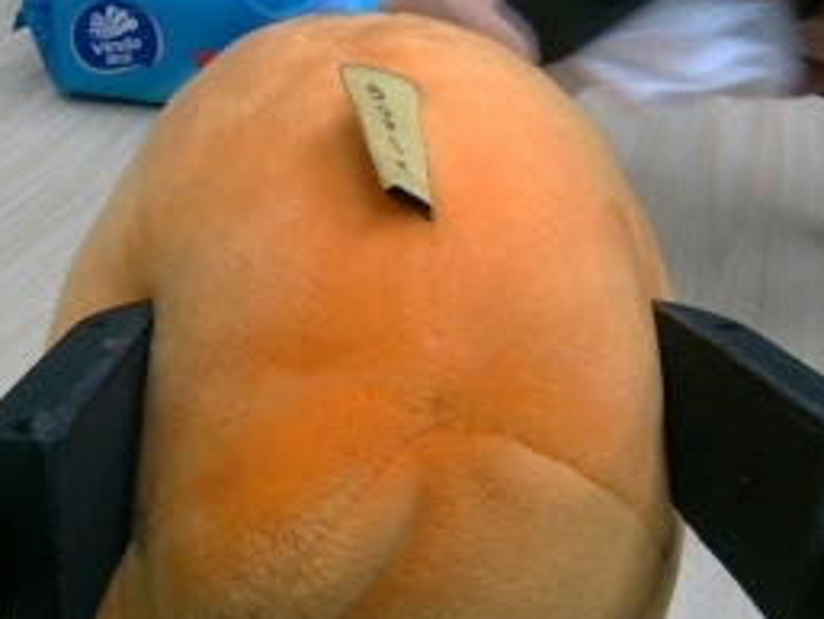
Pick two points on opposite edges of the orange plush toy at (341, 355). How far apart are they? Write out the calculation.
Actual size ≈ 5.9 cm
Edges: (153, 365), (653, 339)
Apparent size = √((653 − 153)² + (365 − 339)²) = 501 px
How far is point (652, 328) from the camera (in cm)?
8.5
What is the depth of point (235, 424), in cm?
7.1
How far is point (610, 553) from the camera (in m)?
0.070
